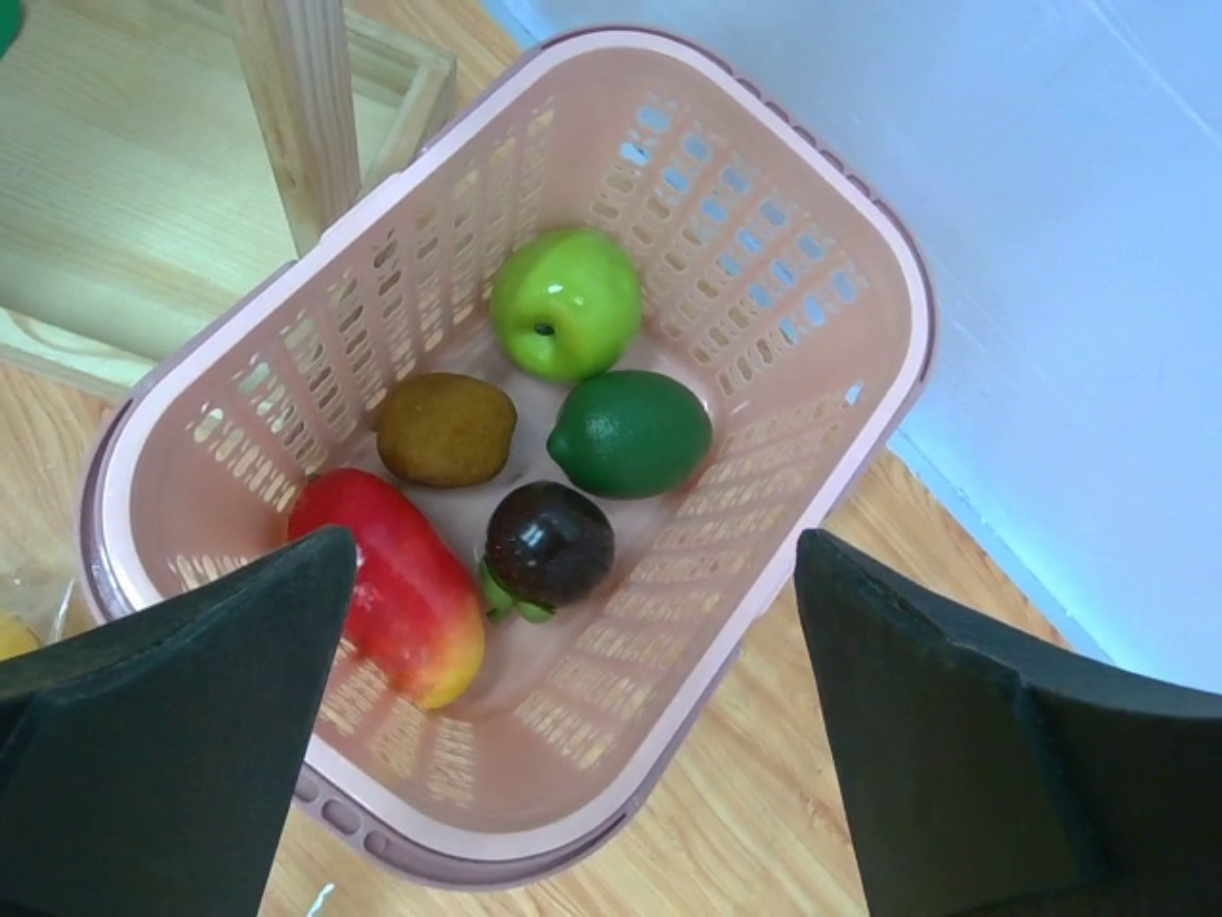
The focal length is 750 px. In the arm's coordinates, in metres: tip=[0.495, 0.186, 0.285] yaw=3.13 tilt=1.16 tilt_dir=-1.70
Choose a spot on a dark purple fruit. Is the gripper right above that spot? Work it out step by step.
Dark purple fruit: at (548, 545)
Going straight down, the gripper lands at: (471, 616)
Offset right in the image ≈ 0.034 m
Offset up in the image ≈ 0.032 m
Image right, in the arm's axes = (cos(yaw), sin(yaw)) = (cos(3.13), sin(3.13)) = (-1.000, 0.012)
Image up, in the arm's axes = (-sin(yaw), cos(yaw)) = (-0.012, -1.000)
Move = offset right × image right + offset up × image up = 0.034 × (-1.000, 0.012) + 0.032 × (-0.012, -1.000) = (-0.034, -0.032) m
Goal = tip + move = (0.495, 0.186) + (-0.034, -0.032) = (0.461, 0.154) m
Distance to move = √((-0.034)² + (-0.032)²) = 0.047 m
Lined up (within 0.02 m)? 0.047 ≥ 0.02, so no
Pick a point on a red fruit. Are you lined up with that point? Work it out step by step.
Red fruit: at (413, 612)
Going straight down, the gripper lands at: (471, 616)
Offset right in the image ≈ -0.027 m
Offset up in the image ≈ 0.001 m
Image right, in the arm's axes = (cos(yaw), sin(yaw)) = (cos(3.13), sin(3.13)) = (-1.000, 0.012)
Image up, in the arm's axes = (-sin(yaw), cos(yaw)) = (-0.012, -1.000)
Move = offset right × image right + offset up × image up = -0.027 × (-1.000, 0.012) + 0.001 × (-0.012, -1.000) = (0.027, -0.001) m
Goal = tip + move = (0.495, 0.186) + (0.027, -0.001) = (0.522, 0.185) m
Distance to move = √(0.027² + (-0.001)²) = 0.027 m
Lined up (within 0.02 m)? 0.027 ≥ 0.02, so no
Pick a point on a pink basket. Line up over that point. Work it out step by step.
Pink basket: at (787, 291)
Going straight down, the gripper lands at: (471, 616)
Offset right in the image ≈ 0.135 m
Offset up in the image ≈ 0.149 m
Image right, in the arm's axes = (cos(yaw), sin(yaw)) = (cos(3.13), sin(3.13)) = (-1.000, 0.012)
Image up, in the arm's axes = (-sin(yaw), cos(yaw)) = (-0.012, -1.000)
Move = offset right × image right + offset up × image up = 0.135 × (-1.000, 0.012) + 0.149 × (-0.012, -1.000) = (-0.137, -0.147) m
Goal = tip + move = (0.495, 0.186) + (-0.137, -0.147) = (0.358, 0.039) m
Distance to move = √((-0.137)² + (-0.147)²) = 0.201 m
Lined up before the move (within 0.02 m)? 0.201 ≥ 0.02, so no
